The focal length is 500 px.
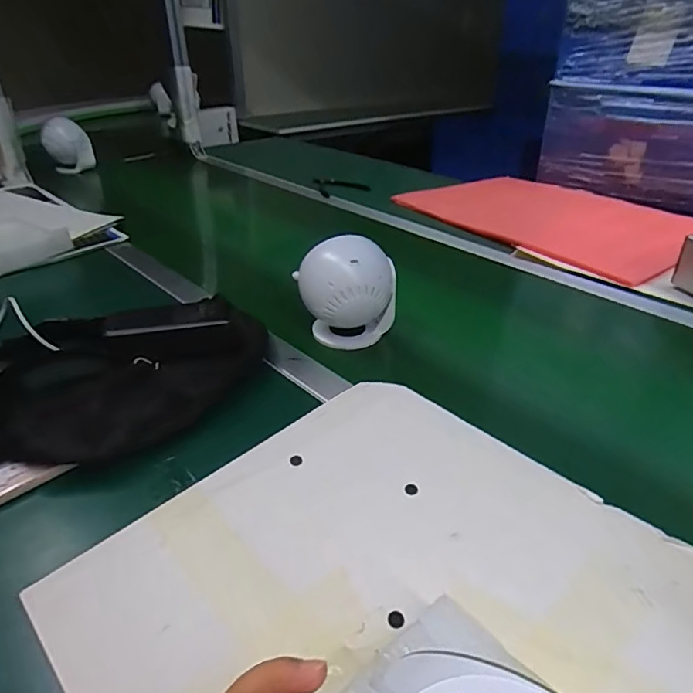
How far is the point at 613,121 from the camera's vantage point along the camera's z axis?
1.04 metres

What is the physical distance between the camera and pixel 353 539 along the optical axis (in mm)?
379

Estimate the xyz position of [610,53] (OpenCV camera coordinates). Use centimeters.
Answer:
(53.4, -59.1, 99.5)

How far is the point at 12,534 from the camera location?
396mm

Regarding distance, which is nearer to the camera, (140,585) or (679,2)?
(140,585)

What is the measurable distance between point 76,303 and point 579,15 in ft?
3.66

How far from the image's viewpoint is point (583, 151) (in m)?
1.11

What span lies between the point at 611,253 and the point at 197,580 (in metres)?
0.80

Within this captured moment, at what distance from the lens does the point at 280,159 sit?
1449 mm

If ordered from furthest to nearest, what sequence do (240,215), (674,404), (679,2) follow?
(240,215) → (674,404) → (679,2)

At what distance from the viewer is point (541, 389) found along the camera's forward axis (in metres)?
1.33

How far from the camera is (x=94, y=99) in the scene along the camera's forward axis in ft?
7.62

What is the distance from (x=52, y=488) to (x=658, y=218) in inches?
43.08

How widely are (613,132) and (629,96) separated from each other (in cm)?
7.2

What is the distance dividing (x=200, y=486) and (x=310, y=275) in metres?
0.26

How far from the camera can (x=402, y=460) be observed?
1.435ft

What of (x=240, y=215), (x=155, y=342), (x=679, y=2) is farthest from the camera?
(x=240, y=215)

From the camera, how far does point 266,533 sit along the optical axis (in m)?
0.38

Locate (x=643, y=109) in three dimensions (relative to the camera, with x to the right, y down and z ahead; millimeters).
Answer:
(601, -479, 995)

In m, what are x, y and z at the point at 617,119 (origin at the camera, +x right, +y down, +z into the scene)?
(0.569, -0.476, 1.034)

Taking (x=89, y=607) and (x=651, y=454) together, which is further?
(x=651, y=454)

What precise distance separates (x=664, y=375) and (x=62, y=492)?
1.26 meters

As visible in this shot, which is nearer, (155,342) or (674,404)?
(155,342)
